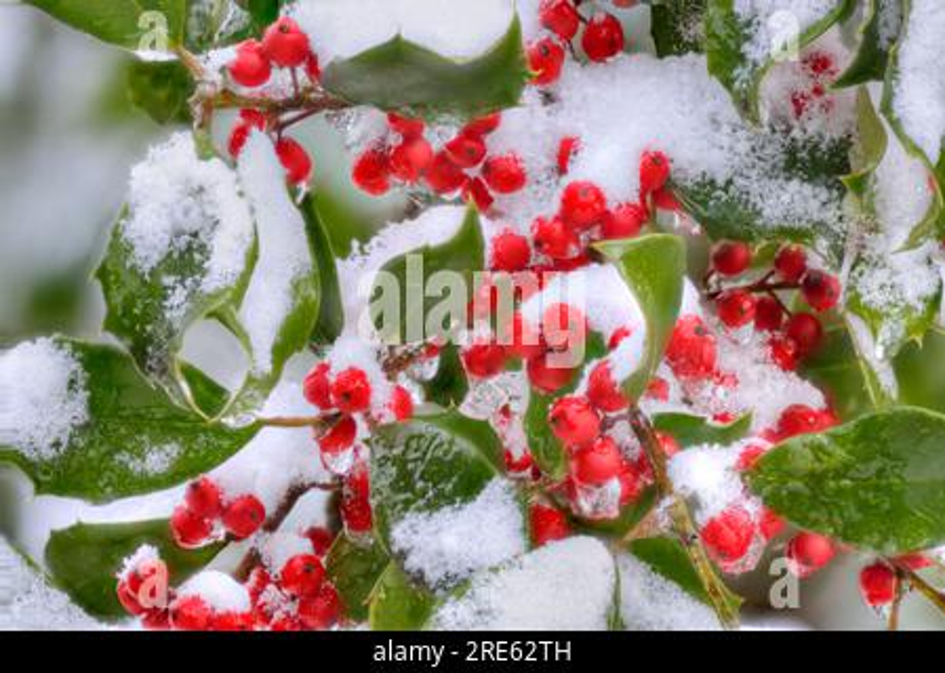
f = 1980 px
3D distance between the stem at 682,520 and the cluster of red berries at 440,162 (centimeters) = 8
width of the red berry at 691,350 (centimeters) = 1
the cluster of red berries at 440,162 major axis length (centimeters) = 3
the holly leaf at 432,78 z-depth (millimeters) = 338
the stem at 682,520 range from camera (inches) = 13
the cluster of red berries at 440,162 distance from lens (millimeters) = 361
